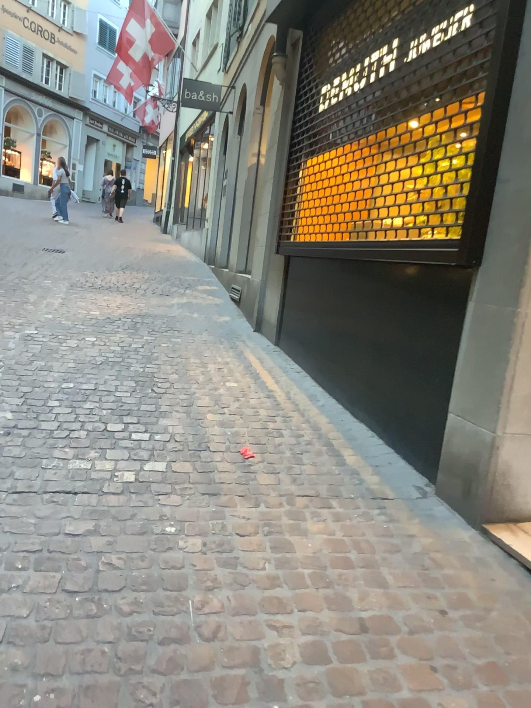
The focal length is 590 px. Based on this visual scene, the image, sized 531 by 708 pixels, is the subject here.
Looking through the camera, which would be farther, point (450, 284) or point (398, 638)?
point (450, 284)

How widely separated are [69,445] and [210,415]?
2.83 feet

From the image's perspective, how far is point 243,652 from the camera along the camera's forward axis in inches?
63.0

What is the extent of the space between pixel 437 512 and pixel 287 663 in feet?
3.91

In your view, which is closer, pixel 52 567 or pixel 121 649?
pixel 121 649

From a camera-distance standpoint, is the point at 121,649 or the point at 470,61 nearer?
the point at 121,649

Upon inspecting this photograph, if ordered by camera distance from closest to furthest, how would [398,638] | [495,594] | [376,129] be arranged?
[398,638], [495,594], [376,129]

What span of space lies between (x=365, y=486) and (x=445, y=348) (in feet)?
2.45

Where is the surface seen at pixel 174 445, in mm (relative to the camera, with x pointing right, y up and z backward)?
(-443, -486, -2889)

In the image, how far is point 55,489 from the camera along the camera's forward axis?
2.33 metres

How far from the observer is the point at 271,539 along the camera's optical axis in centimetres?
218

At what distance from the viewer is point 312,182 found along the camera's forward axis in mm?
4324

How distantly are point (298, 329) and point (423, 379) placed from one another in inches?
75.4

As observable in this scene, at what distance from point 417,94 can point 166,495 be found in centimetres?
229

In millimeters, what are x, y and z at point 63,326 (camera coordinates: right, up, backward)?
(-1668, 165, -4891)

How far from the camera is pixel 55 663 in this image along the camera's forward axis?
4.86 feet

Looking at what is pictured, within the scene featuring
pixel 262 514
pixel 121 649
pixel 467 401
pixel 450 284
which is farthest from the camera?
pixel 450 284

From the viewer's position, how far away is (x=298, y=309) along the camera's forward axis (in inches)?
187

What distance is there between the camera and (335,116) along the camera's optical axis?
4121 millimetres

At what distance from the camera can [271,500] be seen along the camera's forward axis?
8.11 feet

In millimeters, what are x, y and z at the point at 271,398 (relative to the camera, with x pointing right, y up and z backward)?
(42, -337, -3811)

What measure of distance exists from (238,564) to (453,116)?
2.15 m

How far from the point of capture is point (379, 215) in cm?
333
